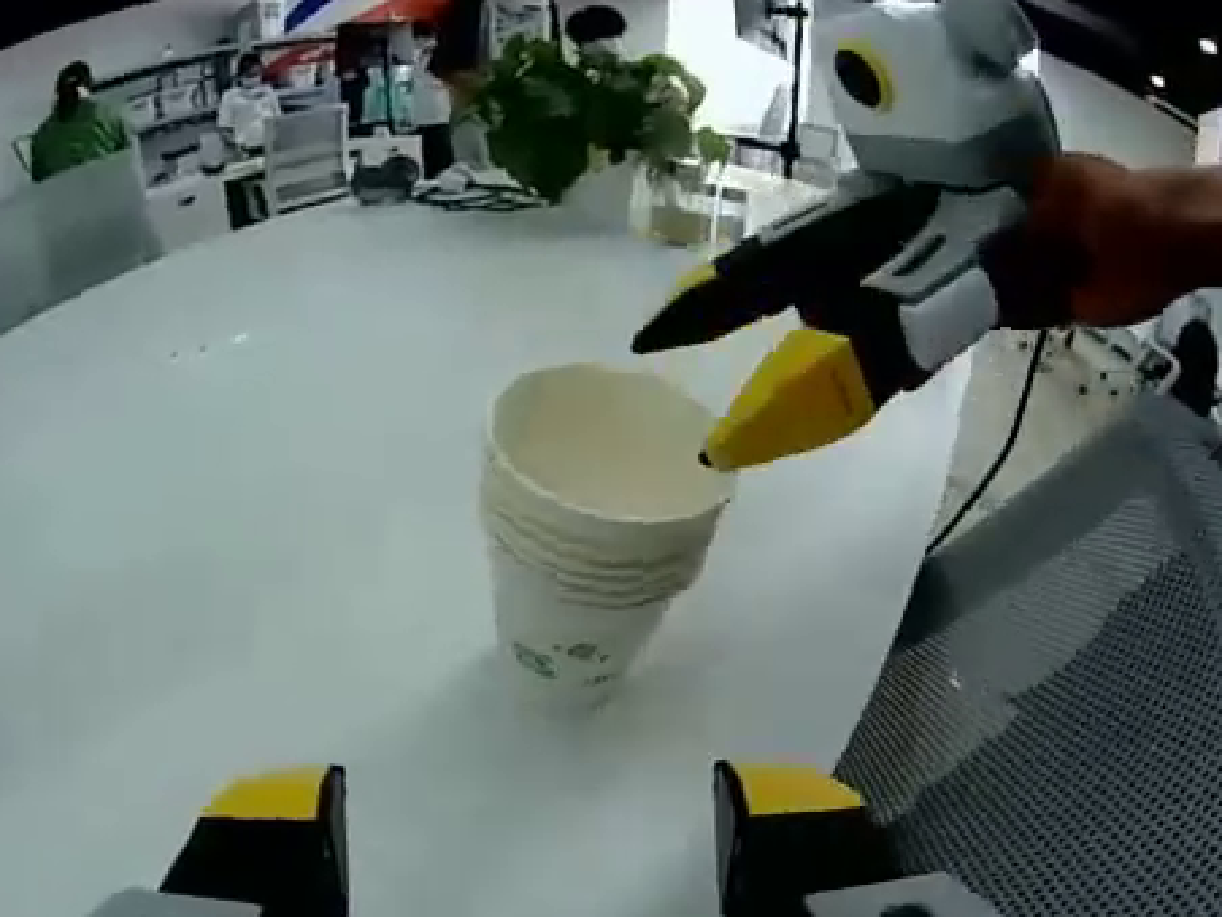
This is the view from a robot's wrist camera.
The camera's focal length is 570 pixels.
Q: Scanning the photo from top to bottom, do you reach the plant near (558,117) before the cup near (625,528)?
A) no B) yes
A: B
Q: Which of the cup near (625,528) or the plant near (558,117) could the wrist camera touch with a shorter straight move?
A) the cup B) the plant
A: A
